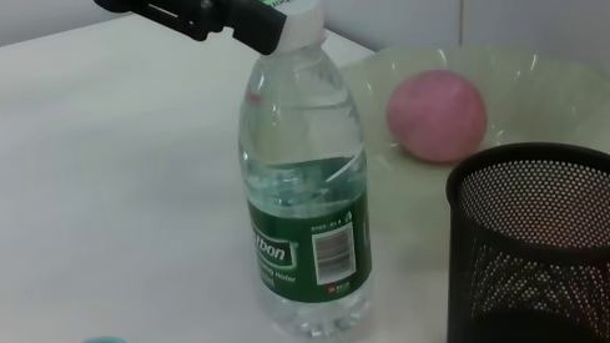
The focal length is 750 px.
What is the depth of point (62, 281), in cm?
46.6
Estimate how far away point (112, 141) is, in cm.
62.6
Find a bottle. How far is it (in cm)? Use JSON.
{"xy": [301, 132], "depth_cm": 35.2}
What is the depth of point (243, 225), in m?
0.500
